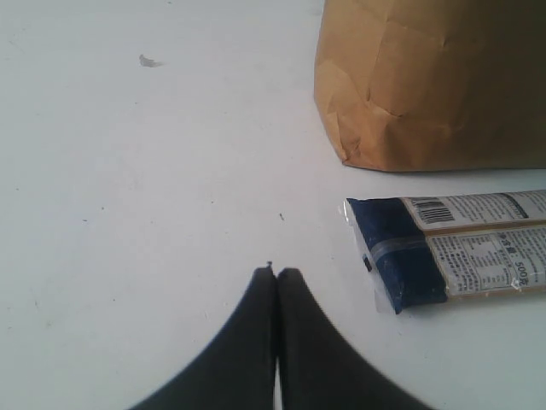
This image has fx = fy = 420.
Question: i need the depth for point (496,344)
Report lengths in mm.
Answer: It's about 257 millimetres away.

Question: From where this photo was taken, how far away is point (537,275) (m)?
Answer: It's 0.271 metres away.

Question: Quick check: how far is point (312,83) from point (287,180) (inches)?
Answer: About 7.0 inches, straight-line.

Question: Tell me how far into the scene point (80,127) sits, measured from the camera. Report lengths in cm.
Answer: Estimated at 39.1 centimetres.

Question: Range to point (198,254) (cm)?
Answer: 29.1 centimetres, roughly.

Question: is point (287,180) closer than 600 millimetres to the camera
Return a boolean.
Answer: true

